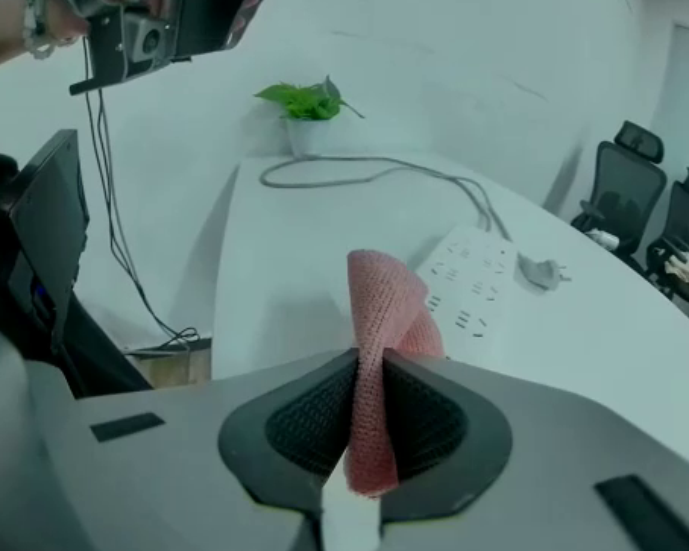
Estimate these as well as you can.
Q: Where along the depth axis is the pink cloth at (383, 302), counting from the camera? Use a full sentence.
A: Seen from the camera, the pink cloth at (383, 302) lies at a depth of 114 mm.
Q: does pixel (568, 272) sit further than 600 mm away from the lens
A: No
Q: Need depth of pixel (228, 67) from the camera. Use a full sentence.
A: From the lens, pixel (228, 67) is about 374 mm away.
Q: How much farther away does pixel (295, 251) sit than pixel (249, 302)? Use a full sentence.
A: The front-to-back separation from pixel (249, 302) back to pixel (295, 251) is 55 mm.
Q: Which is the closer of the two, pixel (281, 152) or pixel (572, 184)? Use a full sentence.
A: Between pixel (281, 152) and pixel (572, 184), the one more in the foreground is pixel (281, 152).
